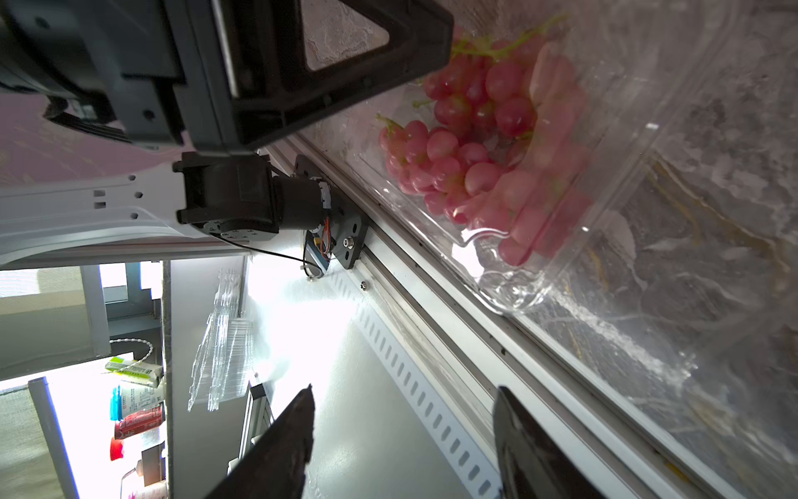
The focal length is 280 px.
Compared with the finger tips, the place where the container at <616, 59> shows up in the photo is higher.
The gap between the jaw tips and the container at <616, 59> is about 19 cm.
